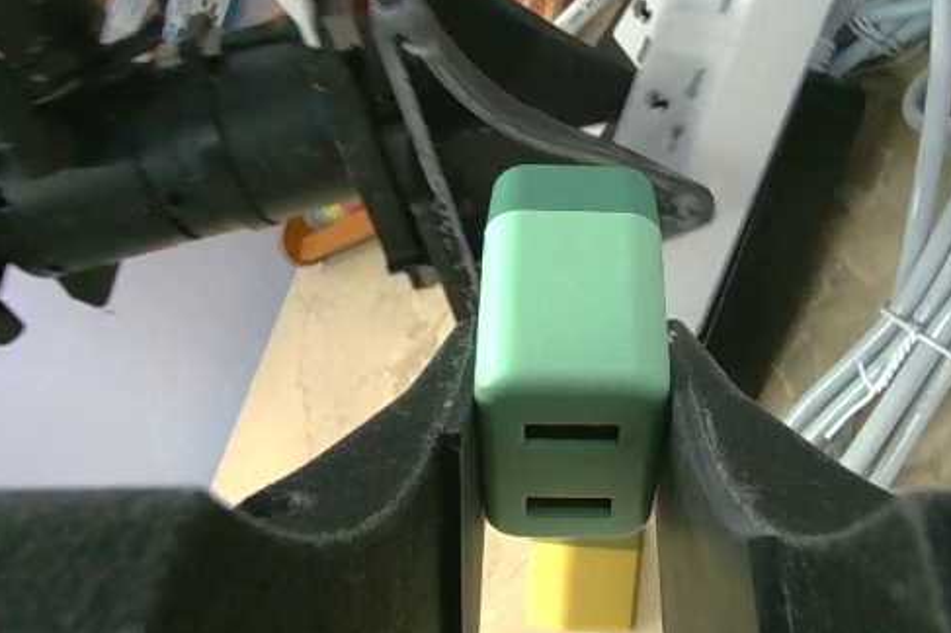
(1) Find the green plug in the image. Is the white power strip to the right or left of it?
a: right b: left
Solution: a
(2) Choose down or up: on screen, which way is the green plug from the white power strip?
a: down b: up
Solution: a
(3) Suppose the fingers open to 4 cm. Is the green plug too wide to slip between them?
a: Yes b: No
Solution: b
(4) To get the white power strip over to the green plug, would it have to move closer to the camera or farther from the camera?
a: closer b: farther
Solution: a
